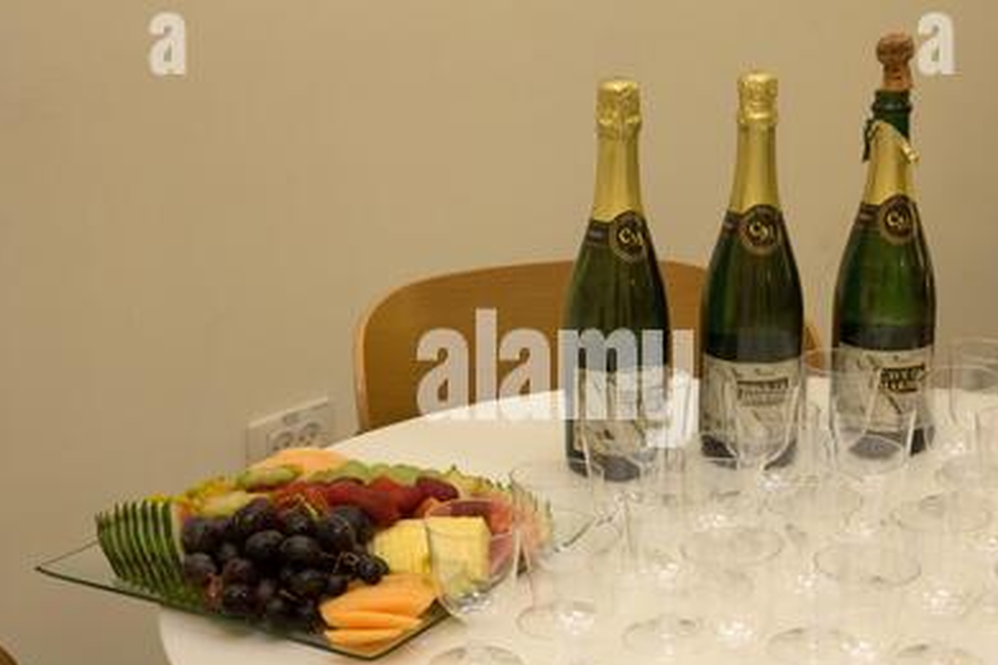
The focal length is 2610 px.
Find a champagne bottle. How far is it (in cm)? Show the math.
Position in the image: (891, 259)
Edge pixels: (886, 433), (891, 34)
Size in pixels = sqrt((891 - 886)^2 + (433 - 34)^2) = 399 px
Actual size ≈ 31.7 cm
Distance from the camera = focal length * actual size / size in pixels = 2610 * 31.7 / 399 = 207.4 cm
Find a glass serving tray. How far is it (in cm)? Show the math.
Position in the image: (113, 584)
Edge pixels: (37, 569), (426, 630)
Size in pixels = sqrt((426 - 37)^2 + (630 - 569)^2) = 394 px
Actual size ≈ 27.4 cm
Distance from the camera = focal length * actual size / size in pixels = 2610 * 27.4 / 394 = 181.5 cm
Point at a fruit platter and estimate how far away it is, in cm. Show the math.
Position in the image: (295, 548)
Edge pixels: (39, 569), (510, 523)
Size in pixels = sqrt((510 - 39)^2 + (569 - 523)^2) = 473 px
Actual size ≈ 32.0 cm
Distance from the camera = focal length * actual size / size in pixels = 2610 * 32.0 / 473 = 176.6 cm
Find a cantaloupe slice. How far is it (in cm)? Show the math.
Position in the image: (385, 597)
Edge pixels: (321, 607), (433, 589)
Size in pixels = sqrt((433 - 321)^2 + (607 - 589)^2) = 113 px
Actual size ≈ 7.5 cm
Distance from the camera = focal length * actual size / size in pixels = 2610 * 7.5 / 113 = 173.2 cm
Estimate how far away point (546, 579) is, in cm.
176.1
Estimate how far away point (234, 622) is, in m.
1.76
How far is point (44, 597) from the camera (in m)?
2.63
